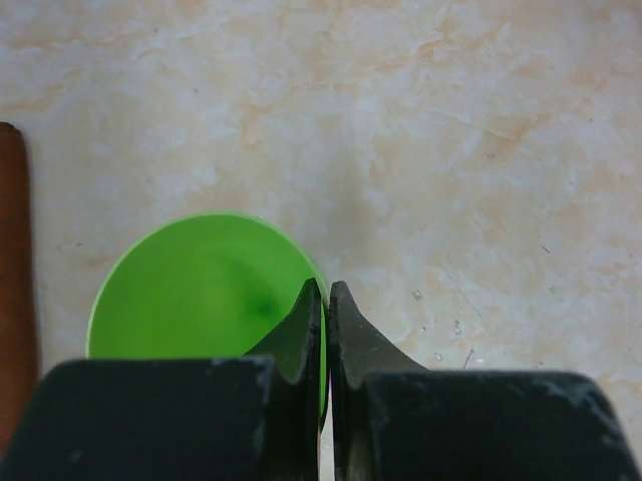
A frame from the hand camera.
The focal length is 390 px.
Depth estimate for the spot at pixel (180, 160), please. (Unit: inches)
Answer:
11.5 in
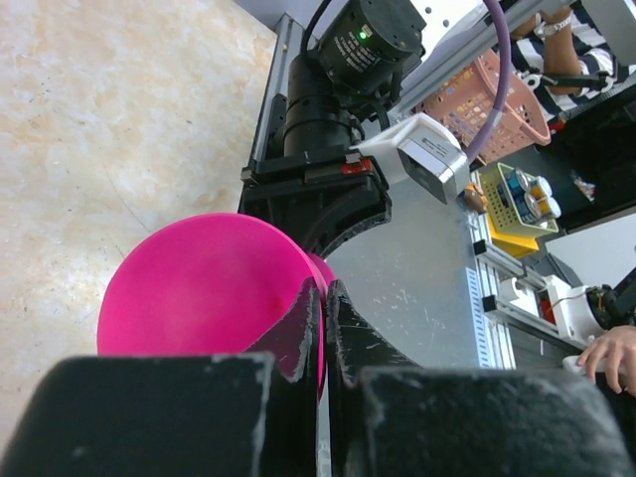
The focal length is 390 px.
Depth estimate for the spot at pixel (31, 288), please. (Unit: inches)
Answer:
11.9 in
